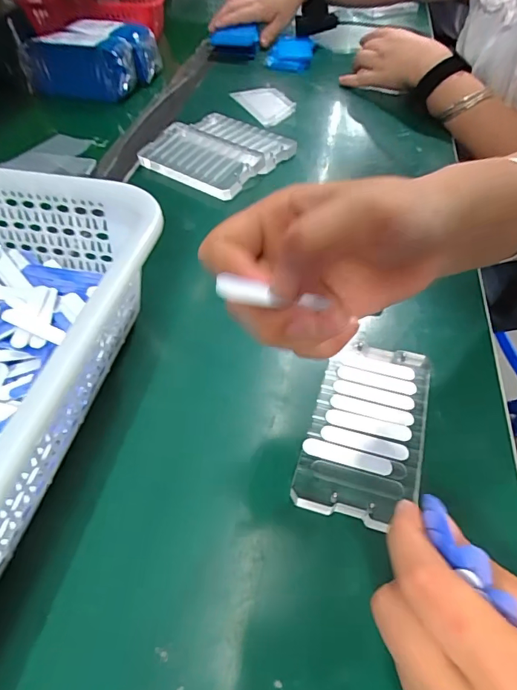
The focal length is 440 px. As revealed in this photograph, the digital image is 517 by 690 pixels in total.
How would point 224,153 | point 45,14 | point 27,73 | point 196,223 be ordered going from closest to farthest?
1. point 196,223
2. point 224,153
3. point 27,73
4. point 45,14

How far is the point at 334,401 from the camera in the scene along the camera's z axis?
274 millimetres

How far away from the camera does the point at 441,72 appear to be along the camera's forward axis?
0.526m

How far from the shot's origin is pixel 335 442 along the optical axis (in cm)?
25.6

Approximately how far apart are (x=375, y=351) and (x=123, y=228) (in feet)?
0.639

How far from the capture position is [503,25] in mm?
537

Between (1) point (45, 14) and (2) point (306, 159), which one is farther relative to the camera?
(1) point (45, 14)

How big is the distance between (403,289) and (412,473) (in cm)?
10.6

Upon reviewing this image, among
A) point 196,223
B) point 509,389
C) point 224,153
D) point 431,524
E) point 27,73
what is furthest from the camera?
point 509,389

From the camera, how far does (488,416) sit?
27.8 centimetres

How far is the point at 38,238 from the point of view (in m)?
0.333

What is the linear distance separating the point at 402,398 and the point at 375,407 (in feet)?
0.065

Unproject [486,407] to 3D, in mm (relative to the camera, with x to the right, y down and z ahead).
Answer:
(152, 42, 282)

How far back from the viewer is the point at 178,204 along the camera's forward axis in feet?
1.445

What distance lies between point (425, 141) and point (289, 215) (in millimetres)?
425

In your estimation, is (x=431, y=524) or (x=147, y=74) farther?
(x=147, y=74)

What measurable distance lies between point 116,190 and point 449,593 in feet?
0.958

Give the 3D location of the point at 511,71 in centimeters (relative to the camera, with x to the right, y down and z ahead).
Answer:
(29.6, -31.7, 50.3)

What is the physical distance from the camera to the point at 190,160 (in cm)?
46.7

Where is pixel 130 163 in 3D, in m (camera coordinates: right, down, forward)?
(-0.132, -0.190, 0.476)

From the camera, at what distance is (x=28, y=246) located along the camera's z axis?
339 millimetres

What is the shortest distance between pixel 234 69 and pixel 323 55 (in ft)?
0.550

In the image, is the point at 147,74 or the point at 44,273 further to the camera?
the point at 147,74
